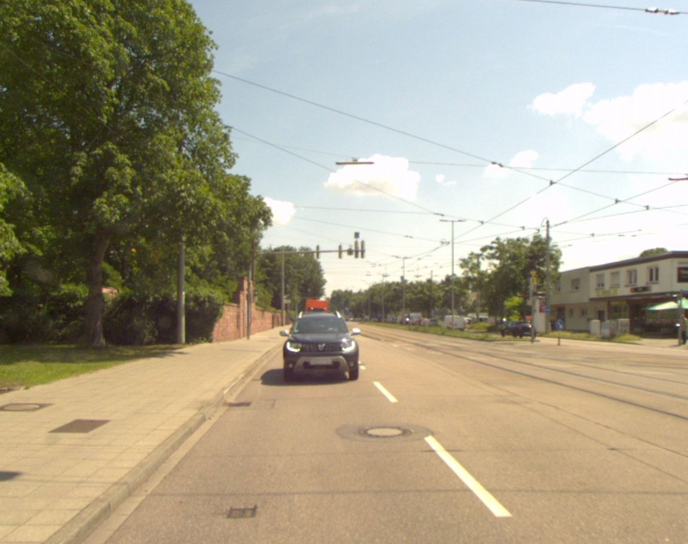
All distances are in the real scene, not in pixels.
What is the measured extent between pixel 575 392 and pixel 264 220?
41.2 ft

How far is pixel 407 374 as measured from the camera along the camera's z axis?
15.9 m

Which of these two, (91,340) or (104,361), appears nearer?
(104,361)

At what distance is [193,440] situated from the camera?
7.27 m

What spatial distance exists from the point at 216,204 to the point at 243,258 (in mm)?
62270

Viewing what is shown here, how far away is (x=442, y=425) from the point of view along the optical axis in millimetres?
8531

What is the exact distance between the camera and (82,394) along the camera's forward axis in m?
10.7

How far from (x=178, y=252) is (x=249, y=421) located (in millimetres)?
16705

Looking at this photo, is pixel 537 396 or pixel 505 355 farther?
pixel 505 355

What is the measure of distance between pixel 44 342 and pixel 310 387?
16513mm

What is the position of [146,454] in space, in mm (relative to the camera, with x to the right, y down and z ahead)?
(-2324, 2126, 6227)

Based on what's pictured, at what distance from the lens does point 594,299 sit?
60096 mm

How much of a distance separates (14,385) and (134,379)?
2540mm

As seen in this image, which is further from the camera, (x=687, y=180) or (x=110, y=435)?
(x=687, y=180)

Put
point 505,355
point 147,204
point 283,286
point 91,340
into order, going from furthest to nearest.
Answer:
point 283,286 > point 505,355 > point 91,340 > point 147,204

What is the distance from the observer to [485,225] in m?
22.9

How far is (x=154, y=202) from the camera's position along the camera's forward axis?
16845 mm

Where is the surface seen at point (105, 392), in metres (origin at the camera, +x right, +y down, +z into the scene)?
(-4.90, 2.47, 10.96)

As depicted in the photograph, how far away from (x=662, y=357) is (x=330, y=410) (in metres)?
19.1

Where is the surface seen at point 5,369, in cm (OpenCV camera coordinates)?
(-897, 257, 1410)

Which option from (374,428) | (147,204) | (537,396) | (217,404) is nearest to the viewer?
(374,428)

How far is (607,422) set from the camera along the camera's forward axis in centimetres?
888

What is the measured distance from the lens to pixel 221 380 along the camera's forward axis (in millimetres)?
13336
